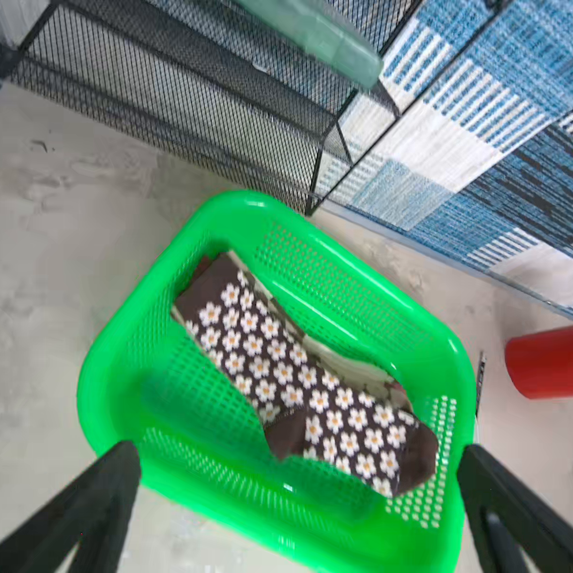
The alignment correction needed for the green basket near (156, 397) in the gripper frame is 15.1 cm left and 15.4 cm down.
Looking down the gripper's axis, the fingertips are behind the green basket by 17.2 cm.
